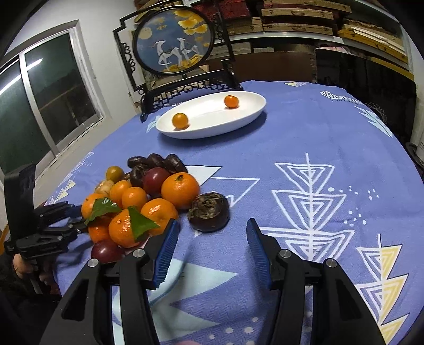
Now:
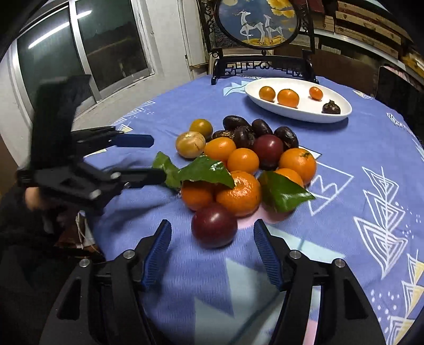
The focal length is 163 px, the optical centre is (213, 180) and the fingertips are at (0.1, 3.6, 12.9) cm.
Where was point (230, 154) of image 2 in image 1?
[122, 195]
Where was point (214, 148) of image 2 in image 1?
[114, 192]
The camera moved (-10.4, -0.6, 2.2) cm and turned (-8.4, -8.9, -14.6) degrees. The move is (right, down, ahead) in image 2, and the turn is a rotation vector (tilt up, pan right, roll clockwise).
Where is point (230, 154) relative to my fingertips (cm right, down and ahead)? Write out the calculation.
Same point in image 1: (122, 195)
Lens distortion: too large to triangulate
Depth ≈ 19.1 cm
Right of the camera ≈ 2.0 cm
Down from the camera ≈ -3.2 cm
Offset = (right, down, depth) - fingertips = (2.0, -3.2, 19.1) - (0.1, 3.6, 12.9) = (1.9, -6.8, 6.2) cm
Between the fingers? no
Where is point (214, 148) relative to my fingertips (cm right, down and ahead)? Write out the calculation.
Same point in image 1: (114, 192)
Lens distortion: too large to triangulate
Depth ≈ 19.4 cm
Right of the camera = (x - centre x) · depth / focal length = (214 - 213) · 19.4 / 163 = 0.1 cm
Down from the camera = (y - centre y) · depth / focal length = (148 - 180) · 19.4 / 163 = -3.8 cm
Offset = (right, down, depth) - fingertips = (0.1, -3.8, 19.4) - (0.1, 3.6, 12.9) = (0.0, -7.4, 6.5) cm
Between the fingers? no
